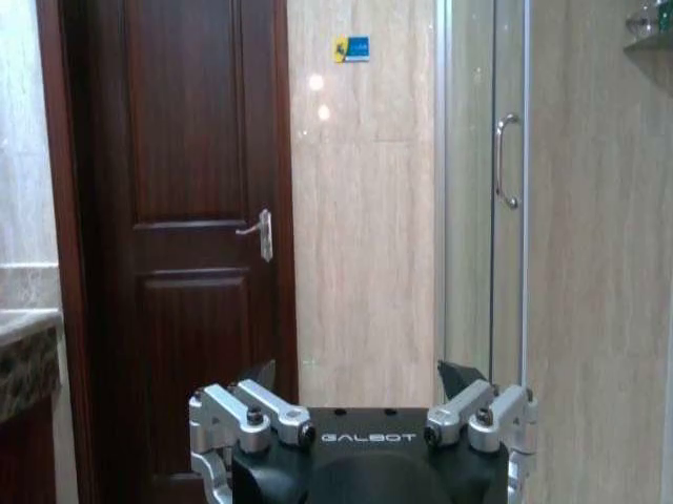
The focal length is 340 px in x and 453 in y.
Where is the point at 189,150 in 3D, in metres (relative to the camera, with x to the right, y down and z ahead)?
(-0.561, -0.296, 1.290)

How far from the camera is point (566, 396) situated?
129.7cm

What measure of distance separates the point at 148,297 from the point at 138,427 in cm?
39.9

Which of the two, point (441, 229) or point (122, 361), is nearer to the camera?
point (441, 229)

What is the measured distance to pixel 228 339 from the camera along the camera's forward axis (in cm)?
134.0

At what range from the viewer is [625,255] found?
1271 mm

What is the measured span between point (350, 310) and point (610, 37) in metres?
1.19

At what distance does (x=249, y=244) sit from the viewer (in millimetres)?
1316

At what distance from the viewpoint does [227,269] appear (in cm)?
132.2

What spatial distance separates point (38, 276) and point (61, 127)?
15.59 inches

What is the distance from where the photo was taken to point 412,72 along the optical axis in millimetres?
1205

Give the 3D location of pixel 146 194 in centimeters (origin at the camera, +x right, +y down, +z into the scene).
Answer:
(-72.7, -17.1, 129.3)

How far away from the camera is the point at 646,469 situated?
1309mm

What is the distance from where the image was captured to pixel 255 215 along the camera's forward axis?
4.297ft

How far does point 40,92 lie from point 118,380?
0.82 meters

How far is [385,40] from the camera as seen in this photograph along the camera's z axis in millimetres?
1197

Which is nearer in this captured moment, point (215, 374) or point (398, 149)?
point (398, 149)

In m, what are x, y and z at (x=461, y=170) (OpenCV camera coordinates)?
(0.435, -0.225, 1.210)

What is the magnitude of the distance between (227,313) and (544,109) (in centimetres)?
131.2

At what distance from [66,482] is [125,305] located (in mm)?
516
